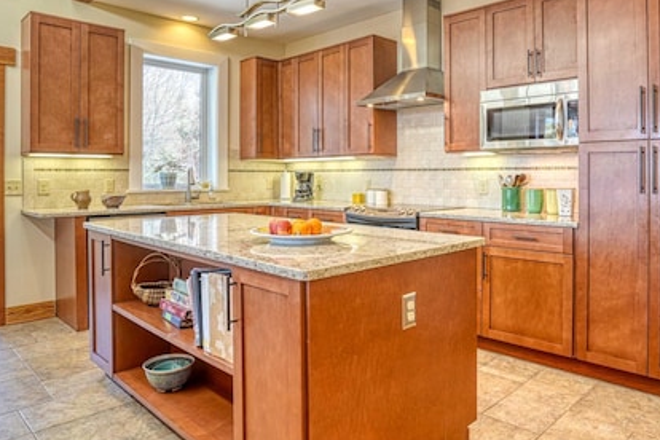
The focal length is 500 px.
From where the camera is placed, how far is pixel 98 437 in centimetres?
248

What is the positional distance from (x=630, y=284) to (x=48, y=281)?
172 inches

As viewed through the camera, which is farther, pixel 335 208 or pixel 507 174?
pixel 335 208

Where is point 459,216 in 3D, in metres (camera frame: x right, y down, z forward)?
(0.89, -0.03, 3.36)

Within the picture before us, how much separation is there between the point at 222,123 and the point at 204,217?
2.40 metres

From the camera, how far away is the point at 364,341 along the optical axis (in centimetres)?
170

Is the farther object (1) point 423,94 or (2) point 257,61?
(2) point 257,61

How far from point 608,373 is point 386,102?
2598mm

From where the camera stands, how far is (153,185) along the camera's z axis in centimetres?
515

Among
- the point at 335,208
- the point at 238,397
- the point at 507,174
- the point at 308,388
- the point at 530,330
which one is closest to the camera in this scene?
the point at 308,388

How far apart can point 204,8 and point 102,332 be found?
303 centimetres

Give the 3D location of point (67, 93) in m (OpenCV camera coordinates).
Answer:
(-2.09, -1.04, 4.26)

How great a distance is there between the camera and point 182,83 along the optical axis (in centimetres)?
526

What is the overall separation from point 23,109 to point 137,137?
0.90 metres

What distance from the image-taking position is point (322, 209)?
4.56 meters

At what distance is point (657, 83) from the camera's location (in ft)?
7.91

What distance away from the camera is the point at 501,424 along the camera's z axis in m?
2.40

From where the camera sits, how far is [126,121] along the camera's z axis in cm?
479

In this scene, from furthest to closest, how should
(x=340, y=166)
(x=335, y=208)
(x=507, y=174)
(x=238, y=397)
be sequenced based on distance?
(x=340, y=166), (x=335, y=208), (x=507, y=174), (x=238, y=397)

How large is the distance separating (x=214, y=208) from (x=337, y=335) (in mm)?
3579

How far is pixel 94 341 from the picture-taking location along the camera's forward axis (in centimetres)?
317

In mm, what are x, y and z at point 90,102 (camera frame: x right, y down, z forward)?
(-1973, -992, 4388)

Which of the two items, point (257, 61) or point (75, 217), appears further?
point (257, 61)
